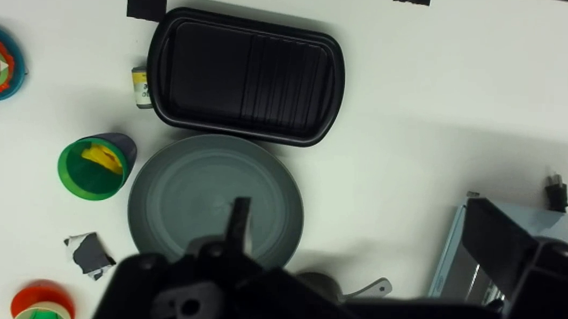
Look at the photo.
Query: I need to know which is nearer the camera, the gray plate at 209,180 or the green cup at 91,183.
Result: the green cup
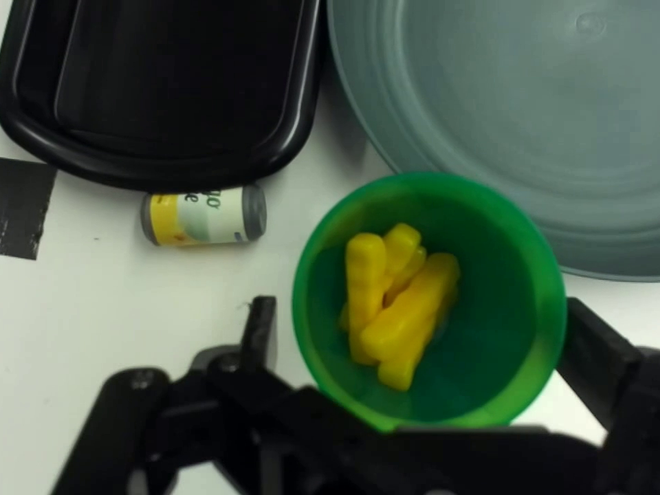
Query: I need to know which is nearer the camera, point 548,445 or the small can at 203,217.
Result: point 548,445
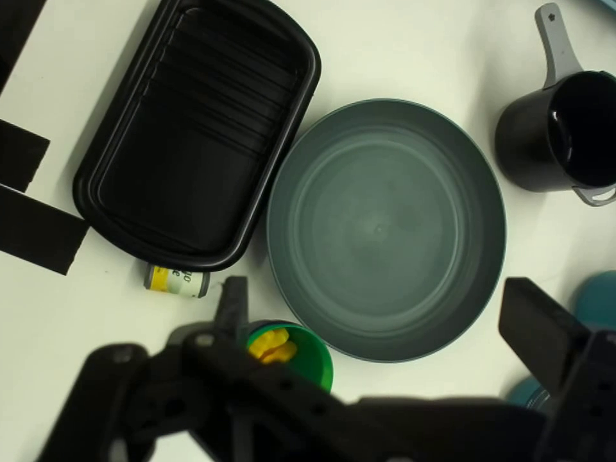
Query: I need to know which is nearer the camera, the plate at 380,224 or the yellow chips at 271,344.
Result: the yellow chips
